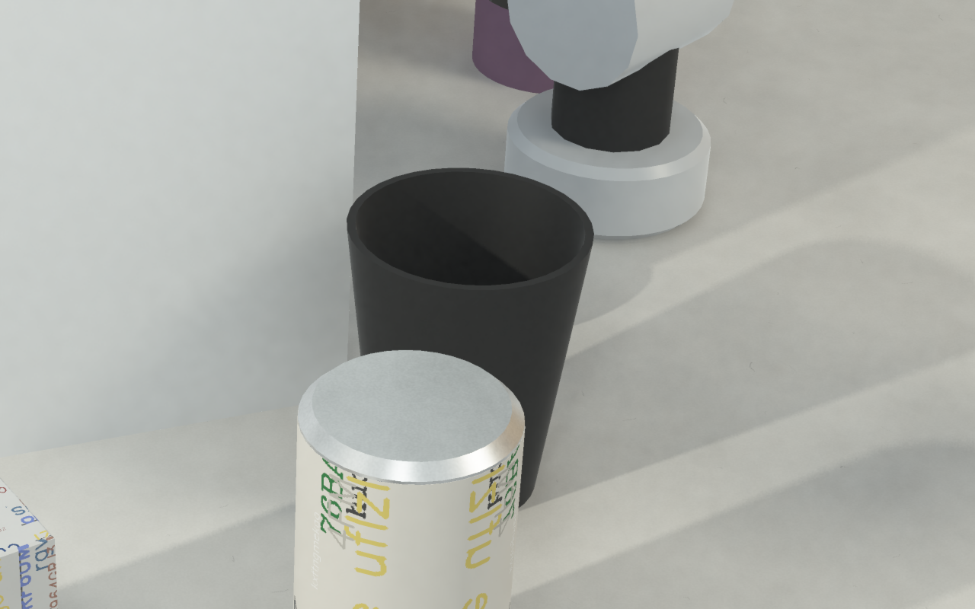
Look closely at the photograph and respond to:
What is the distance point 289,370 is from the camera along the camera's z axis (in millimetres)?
878

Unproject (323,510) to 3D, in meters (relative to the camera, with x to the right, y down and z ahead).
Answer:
(-0.047, 0.059, 0.666)

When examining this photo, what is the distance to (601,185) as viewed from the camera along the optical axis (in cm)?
99.4

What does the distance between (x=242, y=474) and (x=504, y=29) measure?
350 millimetres

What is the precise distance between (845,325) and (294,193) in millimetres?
255

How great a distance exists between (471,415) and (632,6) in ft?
1.057

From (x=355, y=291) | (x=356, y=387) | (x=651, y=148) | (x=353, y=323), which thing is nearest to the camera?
(x=356, y=387)

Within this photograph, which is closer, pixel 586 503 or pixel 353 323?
pixel 586 503

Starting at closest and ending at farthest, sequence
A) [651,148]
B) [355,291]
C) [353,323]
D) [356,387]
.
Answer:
1. [356,387]
2. [355,291]
3. [353,323]
4. [651,148]

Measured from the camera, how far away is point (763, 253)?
3.312ft

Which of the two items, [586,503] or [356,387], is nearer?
[356,387]

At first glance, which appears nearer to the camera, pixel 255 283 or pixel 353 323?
pixel 255 283

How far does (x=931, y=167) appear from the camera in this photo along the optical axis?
1.089 metres

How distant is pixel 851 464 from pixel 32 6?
0.346 m

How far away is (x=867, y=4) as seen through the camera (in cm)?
124.8

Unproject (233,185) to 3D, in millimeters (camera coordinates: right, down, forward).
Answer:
(-90, -42, 827)

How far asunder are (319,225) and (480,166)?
223mm

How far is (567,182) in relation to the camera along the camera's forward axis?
998mm

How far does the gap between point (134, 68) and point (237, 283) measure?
0.322ft

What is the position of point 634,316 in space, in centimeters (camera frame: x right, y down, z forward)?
(6.1, 0.5, 95.9)

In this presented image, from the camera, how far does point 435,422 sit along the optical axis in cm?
66.7

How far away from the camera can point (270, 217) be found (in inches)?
33.08

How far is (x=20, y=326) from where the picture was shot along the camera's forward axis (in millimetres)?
823
